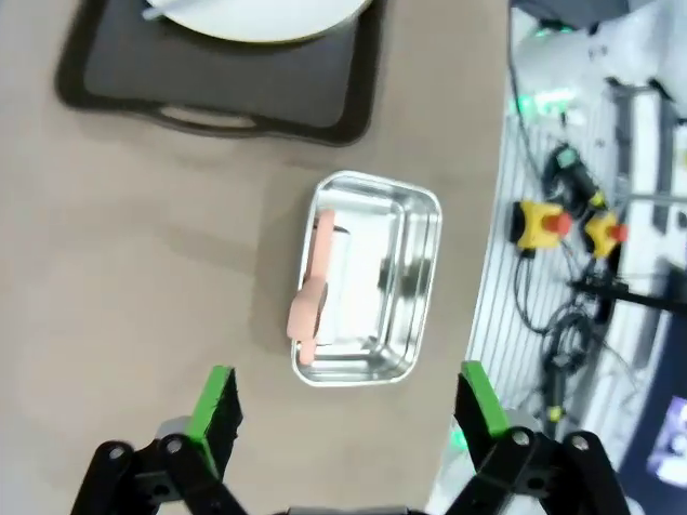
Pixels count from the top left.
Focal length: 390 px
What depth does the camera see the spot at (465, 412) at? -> 12.2 cm
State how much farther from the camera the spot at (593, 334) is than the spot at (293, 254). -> 40.4 cm
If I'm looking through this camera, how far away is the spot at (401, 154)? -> 39.6 cm
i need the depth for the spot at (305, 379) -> 32.4 cm
